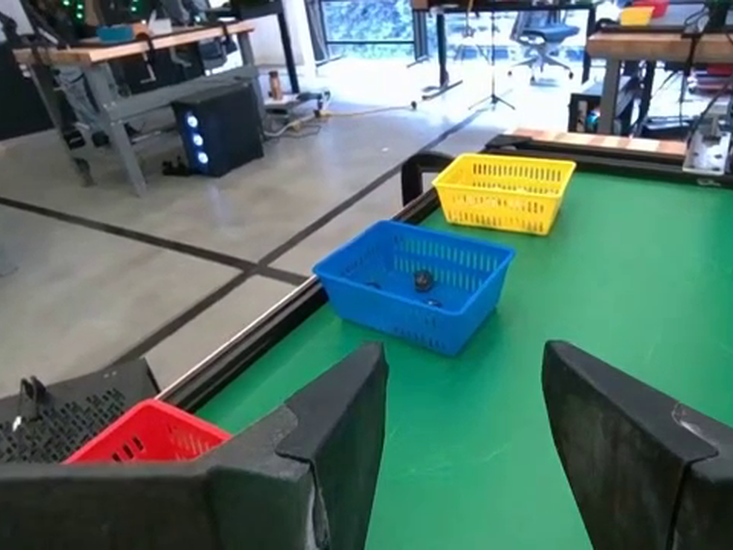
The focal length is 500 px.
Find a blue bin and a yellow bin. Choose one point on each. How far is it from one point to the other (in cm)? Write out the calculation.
Blue bin: pixel (385, 252), depth ~ 54.7 cm
Yellow bin: pixel (500, 191), depth ~ 58.6 cm
Offset in the image plane ~ 15.2 cm
Depth offset = 58.6 - 54.7 = 3.9 cm
Distance = sqrt(offset in the image plane**2 + depth offset**2) = sqrt(15.2**2 + 3.9**2) = 15.7 cm
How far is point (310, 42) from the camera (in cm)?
470.0
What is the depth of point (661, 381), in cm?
38.6
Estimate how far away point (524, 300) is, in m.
0.491
